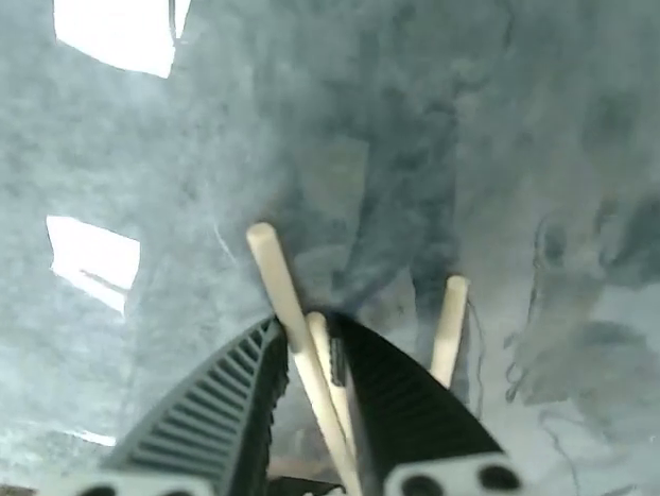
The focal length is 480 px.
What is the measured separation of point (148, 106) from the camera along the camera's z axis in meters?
0.084

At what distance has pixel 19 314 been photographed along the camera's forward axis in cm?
12.2

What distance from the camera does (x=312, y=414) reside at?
149mm

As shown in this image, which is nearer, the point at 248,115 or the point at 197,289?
the point at 248,115

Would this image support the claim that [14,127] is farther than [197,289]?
No

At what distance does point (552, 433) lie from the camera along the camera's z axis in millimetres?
152

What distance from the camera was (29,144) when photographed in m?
0.090

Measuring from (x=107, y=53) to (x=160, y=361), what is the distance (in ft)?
0.279

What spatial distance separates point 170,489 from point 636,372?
12.0 centimetres

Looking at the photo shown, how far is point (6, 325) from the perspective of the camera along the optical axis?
125 mm

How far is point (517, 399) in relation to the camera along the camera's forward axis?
0.141 metres

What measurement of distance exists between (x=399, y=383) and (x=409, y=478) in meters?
0.026

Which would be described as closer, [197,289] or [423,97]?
[423,97]

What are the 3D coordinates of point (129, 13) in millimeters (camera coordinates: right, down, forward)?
(-31, -36, 74)

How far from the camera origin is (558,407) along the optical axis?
142 millimetres

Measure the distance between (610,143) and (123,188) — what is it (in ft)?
0.301

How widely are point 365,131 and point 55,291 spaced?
3.34 inches

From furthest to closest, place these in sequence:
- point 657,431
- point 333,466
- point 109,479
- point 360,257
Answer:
1. point 333,466
2. point 657,431
3. point 360,257
4. point 109,479

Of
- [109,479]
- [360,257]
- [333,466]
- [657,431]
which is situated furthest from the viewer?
[333,466]

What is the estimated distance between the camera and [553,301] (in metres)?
0.113

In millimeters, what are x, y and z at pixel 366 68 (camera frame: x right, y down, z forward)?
(6, -29, 79)

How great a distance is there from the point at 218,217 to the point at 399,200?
0.038 m

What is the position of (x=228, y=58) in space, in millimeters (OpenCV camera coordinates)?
(-17, -31, 78)
